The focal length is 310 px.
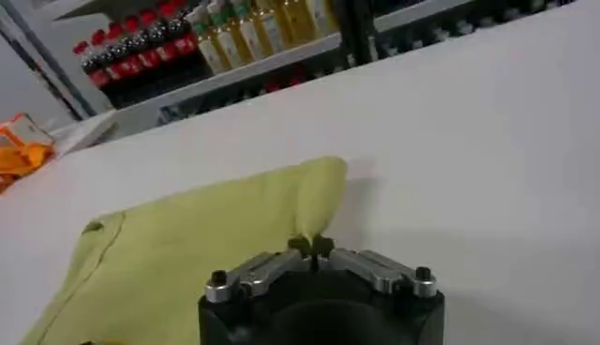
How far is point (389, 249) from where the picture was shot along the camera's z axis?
0.677 feet

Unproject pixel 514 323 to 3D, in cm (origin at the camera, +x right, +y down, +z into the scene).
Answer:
(10.3, 7.1, 15.0)

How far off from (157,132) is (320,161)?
0.412m

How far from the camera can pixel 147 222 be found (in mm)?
308

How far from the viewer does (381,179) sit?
0.264m

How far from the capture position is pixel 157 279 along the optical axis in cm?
24.6

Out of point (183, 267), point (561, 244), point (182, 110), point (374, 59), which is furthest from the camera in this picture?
point (182, 110)

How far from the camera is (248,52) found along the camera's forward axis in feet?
3.258

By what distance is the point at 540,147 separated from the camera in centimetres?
23.0

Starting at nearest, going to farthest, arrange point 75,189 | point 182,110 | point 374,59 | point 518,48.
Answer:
point 518,48
point 75,189
point 374,59
point 182,110

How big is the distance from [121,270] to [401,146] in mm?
273

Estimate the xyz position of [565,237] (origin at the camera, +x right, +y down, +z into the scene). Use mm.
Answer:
(148, 33, 173)

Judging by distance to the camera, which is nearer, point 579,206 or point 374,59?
point 579,206

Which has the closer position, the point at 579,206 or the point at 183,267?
the point at 579,206

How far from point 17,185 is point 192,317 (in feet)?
2.104

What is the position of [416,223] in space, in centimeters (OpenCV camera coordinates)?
(7.8, 3.1, 21.5)

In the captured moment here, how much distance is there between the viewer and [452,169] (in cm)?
24.4

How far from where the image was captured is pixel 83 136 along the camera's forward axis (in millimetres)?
764

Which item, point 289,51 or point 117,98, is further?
point 117,98

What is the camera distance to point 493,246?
18.4cm

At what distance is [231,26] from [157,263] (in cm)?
88.3

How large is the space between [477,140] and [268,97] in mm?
328

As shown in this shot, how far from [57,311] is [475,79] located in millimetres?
457
